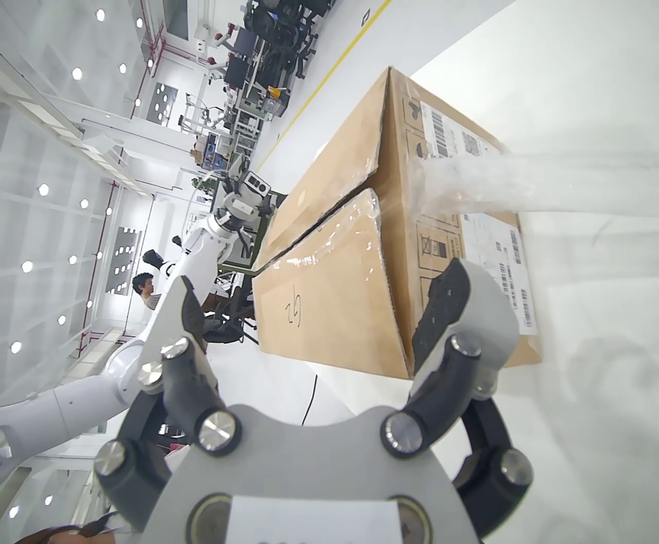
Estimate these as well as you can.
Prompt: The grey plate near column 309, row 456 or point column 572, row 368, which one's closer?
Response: the grey plate near column 309, row 456

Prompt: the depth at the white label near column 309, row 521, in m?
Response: approx. 0.042 m

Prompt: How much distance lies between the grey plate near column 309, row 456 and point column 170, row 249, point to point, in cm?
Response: approx. 672.7 cm

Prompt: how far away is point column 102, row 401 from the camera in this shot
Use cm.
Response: approx. 40.8 cm

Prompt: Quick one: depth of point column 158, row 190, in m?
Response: approx. 5.695 m

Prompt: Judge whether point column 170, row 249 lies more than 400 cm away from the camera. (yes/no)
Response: yes

